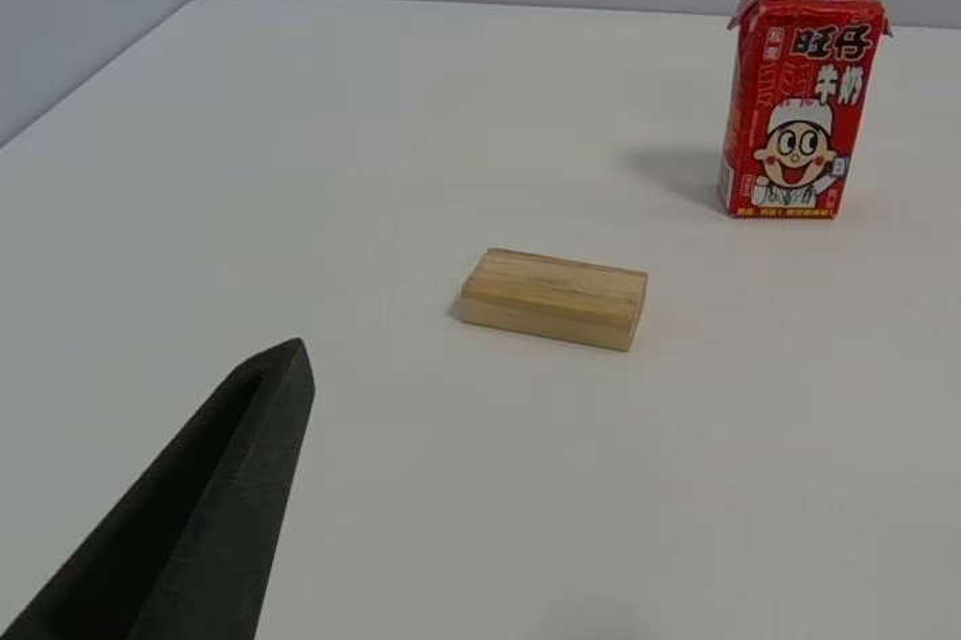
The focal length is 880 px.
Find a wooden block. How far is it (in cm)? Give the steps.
Location: (554, 299)
Edge pixels: (463, 283), (642, 313)
Apparent size = √((642 − 463)² + (313 − 283)²) = 181 px
True size ≈ 6.3 cm
Distance from the camera = focal length × true size / apparent size = 880 × 6.3 / 181 = 30.6 cm
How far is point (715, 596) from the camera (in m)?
0.227
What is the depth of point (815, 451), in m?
0.270
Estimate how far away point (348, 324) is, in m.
0.311
